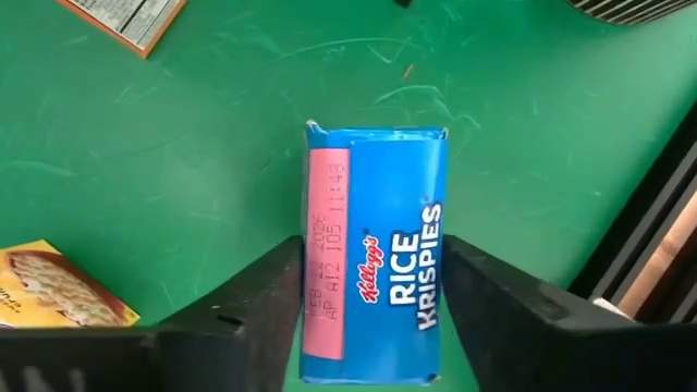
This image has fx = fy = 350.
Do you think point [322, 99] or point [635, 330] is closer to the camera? point [635, 330]
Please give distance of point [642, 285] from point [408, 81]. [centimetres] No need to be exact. 19
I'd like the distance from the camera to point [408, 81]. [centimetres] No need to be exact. 22
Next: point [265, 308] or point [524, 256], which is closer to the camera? point [265, 308]
